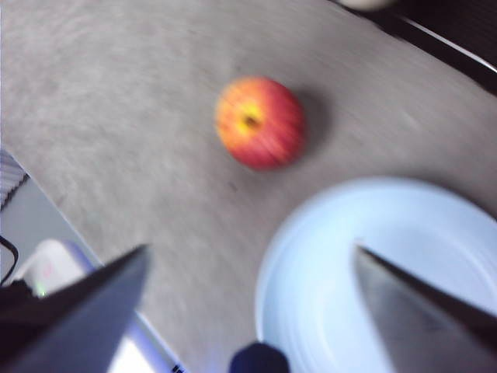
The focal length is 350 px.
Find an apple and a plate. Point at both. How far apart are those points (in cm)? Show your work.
Apple: pixel (261, 121), depth: about 28.2 cm
Plate: pixel (411, 229), depth: about 27.1 cm
Offset in the image plane: about 14.4 cm
Depth offset = 28.2 - 27.1 = 1.1 cm
Distance = sqrt(offset in the image plane^2 + depth offset^2) = sqrt(14.4^2 + 1.1^2) = 14.4 cm
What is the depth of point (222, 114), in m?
0.300
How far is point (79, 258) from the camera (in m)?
0.389
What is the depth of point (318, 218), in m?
0.291
